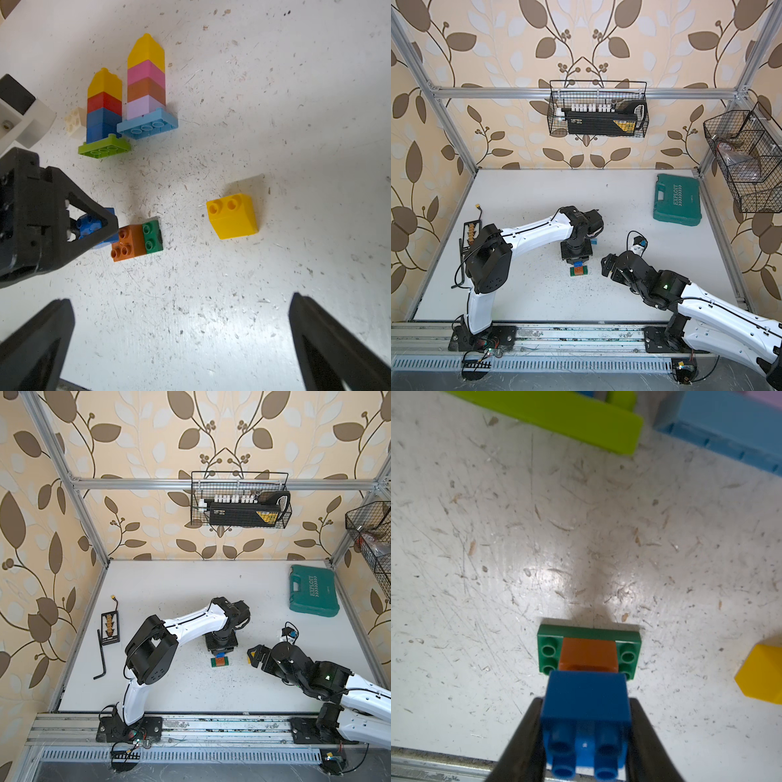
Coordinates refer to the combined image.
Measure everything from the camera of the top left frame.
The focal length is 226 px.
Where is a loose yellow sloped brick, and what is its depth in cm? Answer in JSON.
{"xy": [231, 216], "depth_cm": 18.2}
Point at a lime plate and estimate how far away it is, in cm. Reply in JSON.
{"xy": [104, 150], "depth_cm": 29.3}
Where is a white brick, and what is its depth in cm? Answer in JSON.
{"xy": [74, 122], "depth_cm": 32.8}
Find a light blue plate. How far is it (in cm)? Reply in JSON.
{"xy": [148, 127], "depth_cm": 25.5}
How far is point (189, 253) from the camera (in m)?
0.23
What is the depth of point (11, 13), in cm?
56.4
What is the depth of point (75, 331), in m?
0.31
